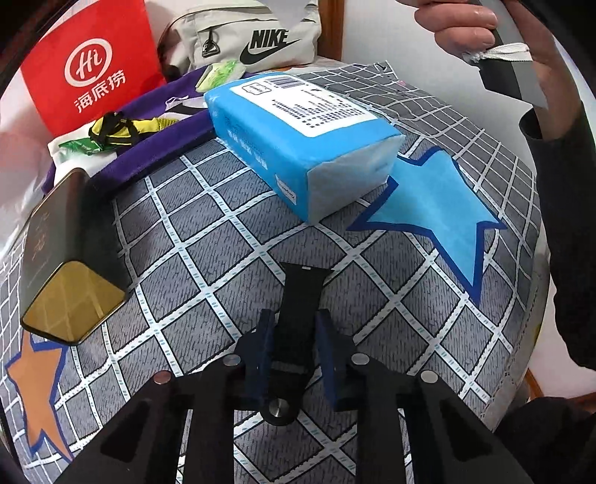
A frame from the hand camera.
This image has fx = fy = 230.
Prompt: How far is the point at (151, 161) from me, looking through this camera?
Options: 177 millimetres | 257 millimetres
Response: 177 millimetres

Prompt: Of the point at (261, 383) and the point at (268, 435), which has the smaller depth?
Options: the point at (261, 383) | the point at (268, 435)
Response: the point at (261, 383)

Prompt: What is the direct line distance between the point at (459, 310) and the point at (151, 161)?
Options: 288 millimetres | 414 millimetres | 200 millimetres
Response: 288 millimetres

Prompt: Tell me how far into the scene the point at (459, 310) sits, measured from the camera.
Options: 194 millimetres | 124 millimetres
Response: 124 millimetres

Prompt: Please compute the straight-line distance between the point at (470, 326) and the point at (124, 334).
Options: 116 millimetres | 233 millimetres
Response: 233 millimetres

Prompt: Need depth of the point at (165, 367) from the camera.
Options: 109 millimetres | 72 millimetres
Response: 109 millimetres

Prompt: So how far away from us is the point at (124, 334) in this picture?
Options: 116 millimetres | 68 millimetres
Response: 116 millimetres

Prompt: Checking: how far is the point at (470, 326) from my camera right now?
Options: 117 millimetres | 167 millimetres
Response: 117 millimetres

